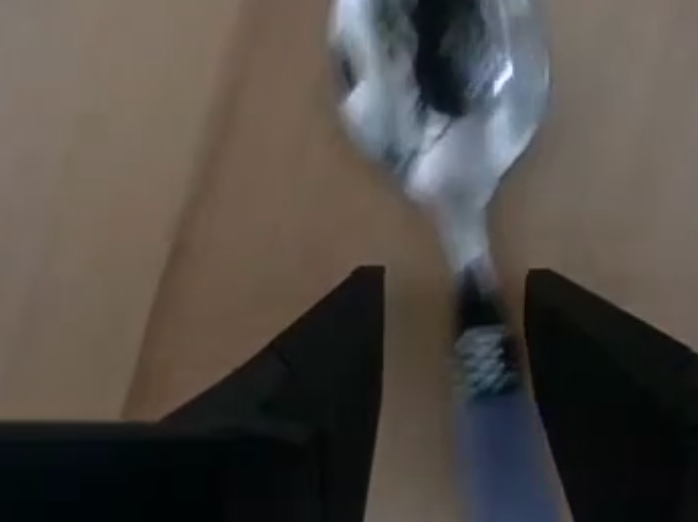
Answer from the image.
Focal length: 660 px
<question>Distance from the jaw tips to the silver spoon seen at 436,25 along the approach axis in centimetres? Tell me briefly.</question>
<answer>Something like 0.8 cm.</answer>
<question>Report the horizontal and vertical correction that brings the gripper in line with the silver spoon seen at 436,25. Use centimetres. Tell me briefly.</question>
<answer>Roughly 0.5 cm left and 4.5 cm up.</answer>
